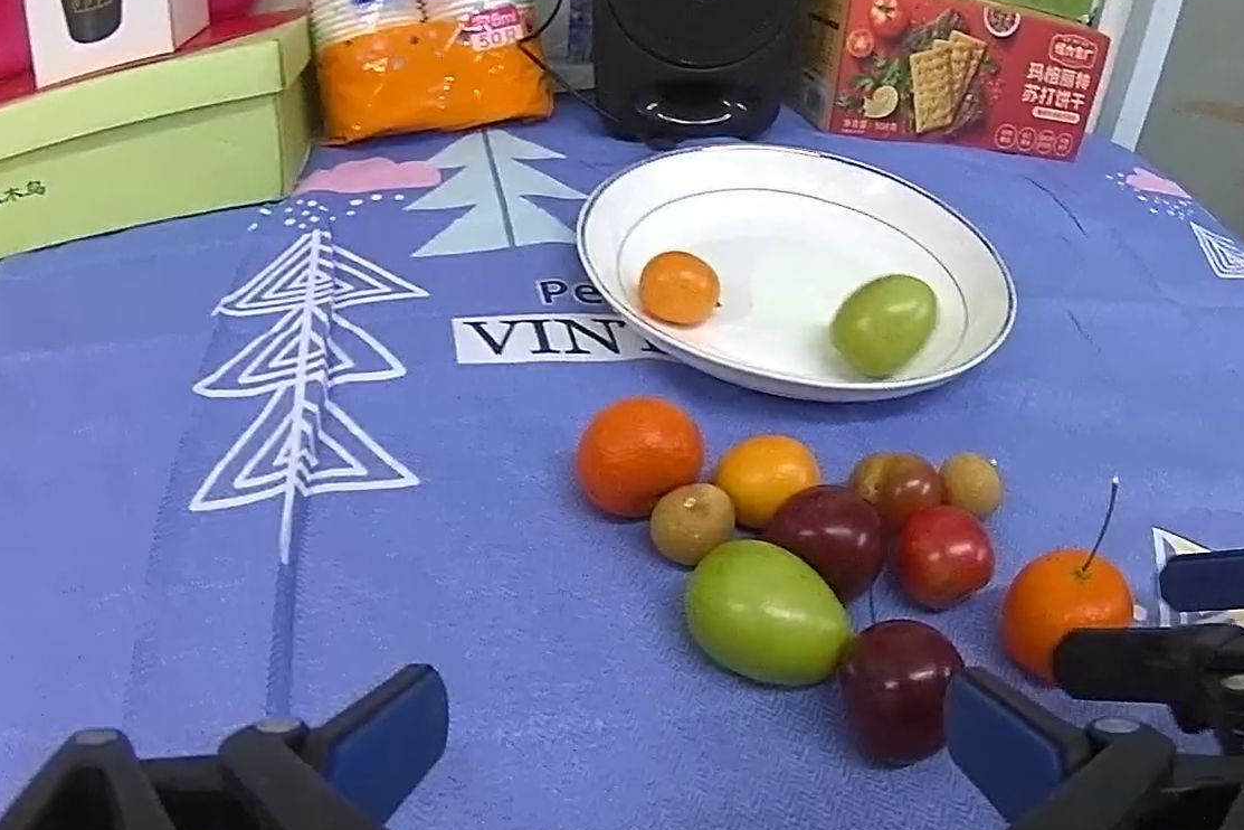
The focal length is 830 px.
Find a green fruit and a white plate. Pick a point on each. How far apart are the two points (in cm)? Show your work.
Green fruit: pixel (766, 615), depth ≈ 21.3 cm
White plate: pixel (797, 227), depth ≈ 41.5 cm
Gap across the image ≈ 16.9 cm
Depth gap = 41.5 − 21.3 = 20.2 cm
Total distance = √(gap across the image² + depth gap²) = √(16.9² + 20.2²) = 26.3 cm
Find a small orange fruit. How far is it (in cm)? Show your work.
Location: (642, 449)
Opposite edges: (584, 492), (689, 416)
Size in pixels = √((689 − 584)² + (492 − 416)²) = 130 px
True size ≈ 4.0 cm
Depth = focal length × true size ÷ size in pixels = 830 × 4.0 ÷ 130 = 25.5 cm
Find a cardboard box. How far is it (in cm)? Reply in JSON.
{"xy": [896, 60], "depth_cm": 48.3}
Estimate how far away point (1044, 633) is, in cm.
21.7
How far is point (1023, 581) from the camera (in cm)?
22.8
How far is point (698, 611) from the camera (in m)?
0.219
